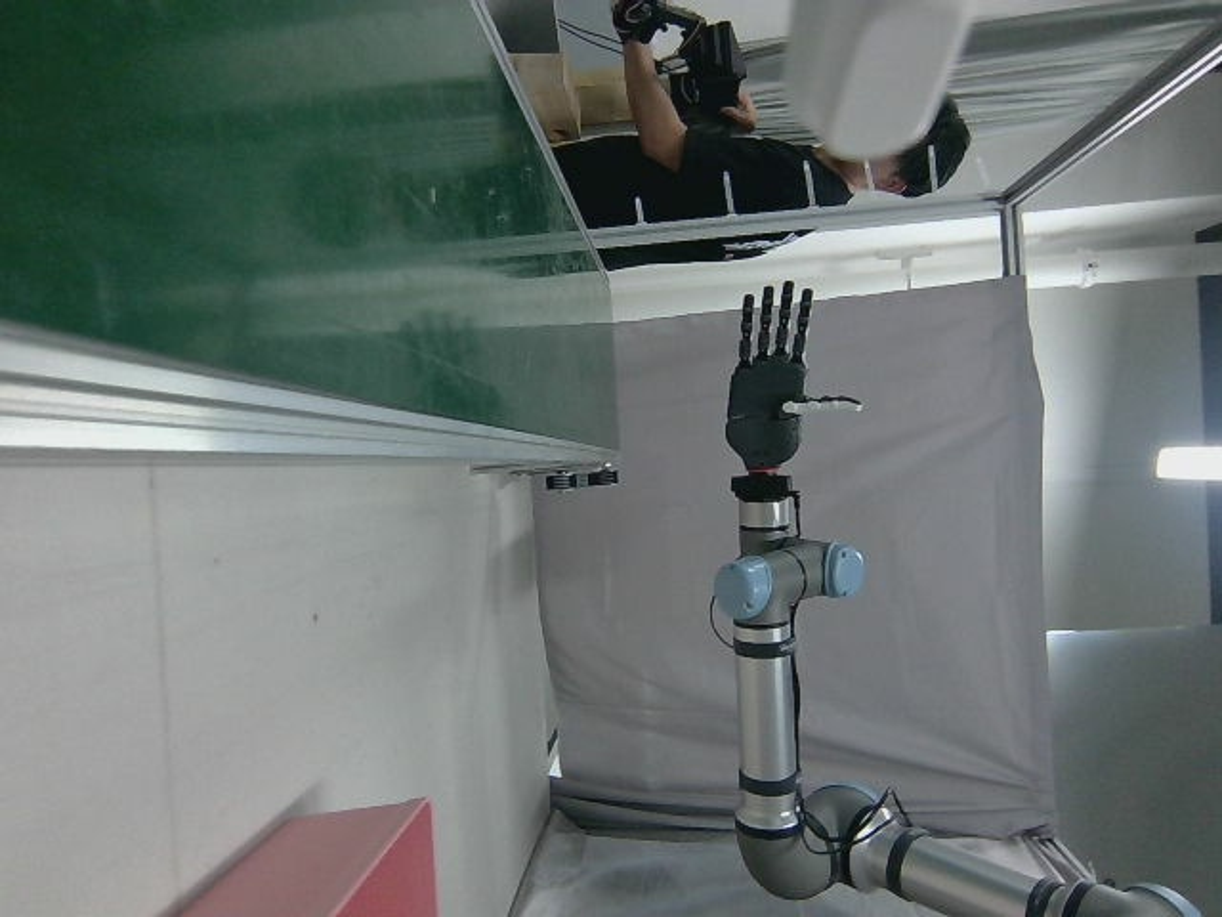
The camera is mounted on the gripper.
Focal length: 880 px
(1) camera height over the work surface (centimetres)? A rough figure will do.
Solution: It's 32 centimetres up.
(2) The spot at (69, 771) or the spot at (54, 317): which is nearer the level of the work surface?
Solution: It's the spot at (69, 771).
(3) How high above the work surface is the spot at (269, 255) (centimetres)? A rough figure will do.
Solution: It's 21 centimetres up.
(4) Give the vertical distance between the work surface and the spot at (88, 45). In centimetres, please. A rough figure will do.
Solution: Its height is 21 centimetres.
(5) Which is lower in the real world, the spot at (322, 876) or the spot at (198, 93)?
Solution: It's the spot at (322, 876).
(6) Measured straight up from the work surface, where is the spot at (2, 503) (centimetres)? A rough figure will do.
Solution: It's 0 centimetres up.
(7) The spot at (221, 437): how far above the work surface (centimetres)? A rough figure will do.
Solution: It's 20 centimetres up.
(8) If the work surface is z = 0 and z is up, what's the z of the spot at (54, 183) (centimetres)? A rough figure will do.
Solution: Its height is 21 centimetres.
